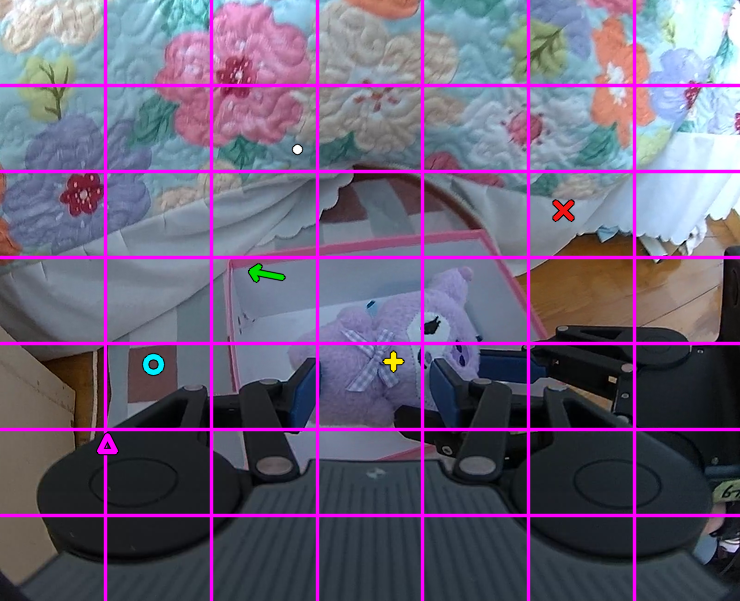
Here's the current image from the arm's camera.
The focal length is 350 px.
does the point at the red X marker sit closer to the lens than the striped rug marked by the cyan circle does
No.
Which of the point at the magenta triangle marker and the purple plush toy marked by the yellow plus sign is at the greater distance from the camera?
The purple plush toy marked by the yellow plus sign.
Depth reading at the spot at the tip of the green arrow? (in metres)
0.325 m.
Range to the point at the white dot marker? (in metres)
0.335 m.
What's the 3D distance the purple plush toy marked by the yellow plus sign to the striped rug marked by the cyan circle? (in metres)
0.317 m.
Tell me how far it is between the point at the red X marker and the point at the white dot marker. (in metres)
0.346 m.
